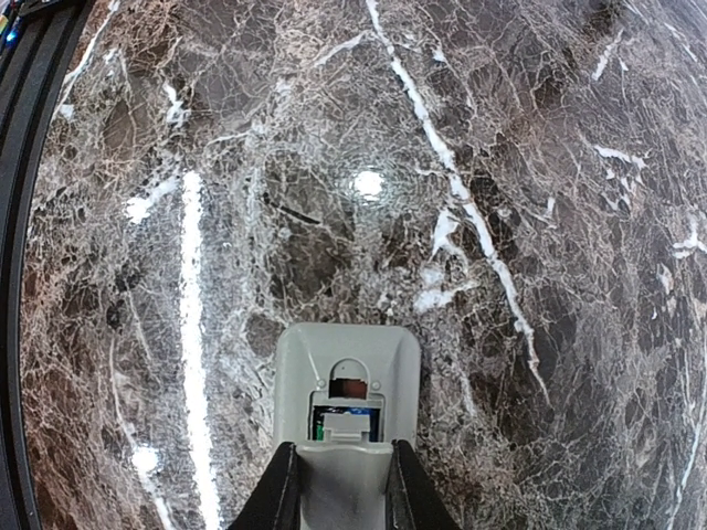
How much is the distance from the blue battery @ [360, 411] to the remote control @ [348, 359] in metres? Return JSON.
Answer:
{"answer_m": 0.018}
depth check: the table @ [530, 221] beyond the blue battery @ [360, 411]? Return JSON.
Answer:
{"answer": true}
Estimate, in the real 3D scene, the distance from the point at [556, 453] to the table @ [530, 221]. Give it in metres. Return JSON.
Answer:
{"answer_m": 0.103}
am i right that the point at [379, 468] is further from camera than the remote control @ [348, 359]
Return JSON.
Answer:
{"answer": false}
